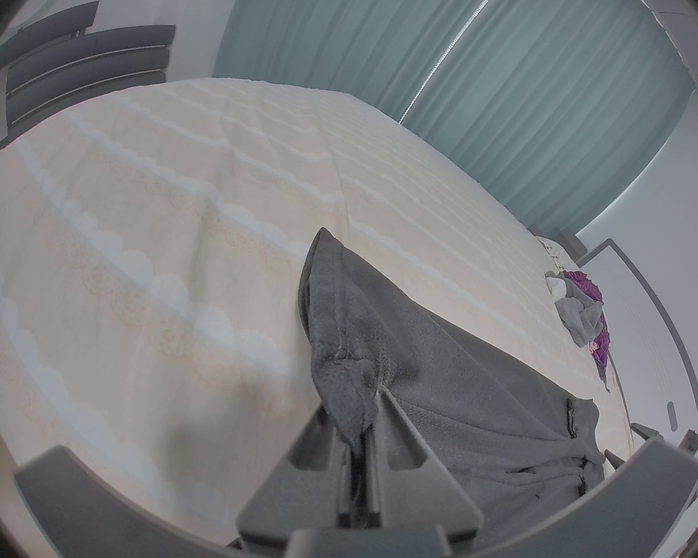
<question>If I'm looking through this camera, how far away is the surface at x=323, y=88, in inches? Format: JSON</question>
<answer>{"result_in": 45.7}</answer>
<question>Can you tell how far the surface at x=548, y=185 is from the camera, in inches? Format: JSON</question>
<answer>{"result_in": 43.7}</answer>
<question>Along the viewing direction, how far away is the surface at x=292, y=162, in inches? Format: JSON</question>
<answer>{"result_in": 8.4}</answer>
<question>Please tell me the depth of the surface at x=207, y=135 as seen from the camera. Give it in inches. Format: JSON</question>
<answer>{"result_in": 7.2}</answer>
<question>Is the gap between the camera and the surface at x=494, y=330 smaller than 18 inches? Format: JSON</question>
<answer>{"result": true}</answer>
